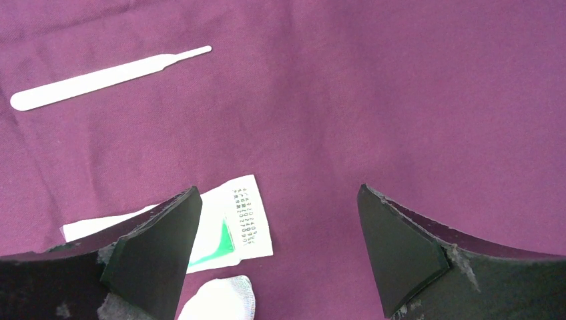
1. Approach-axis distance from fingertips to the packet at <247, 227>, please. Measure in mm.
10 mm
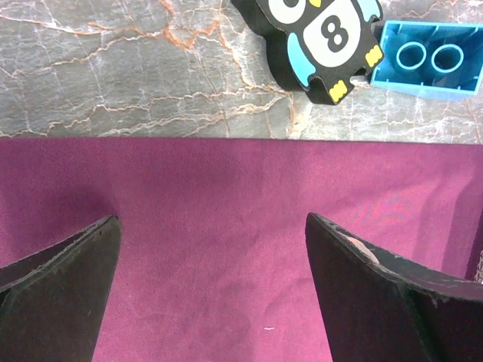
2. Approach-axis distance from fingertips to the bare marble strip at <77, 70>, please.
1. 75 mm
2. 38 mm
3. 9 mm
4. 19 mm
2
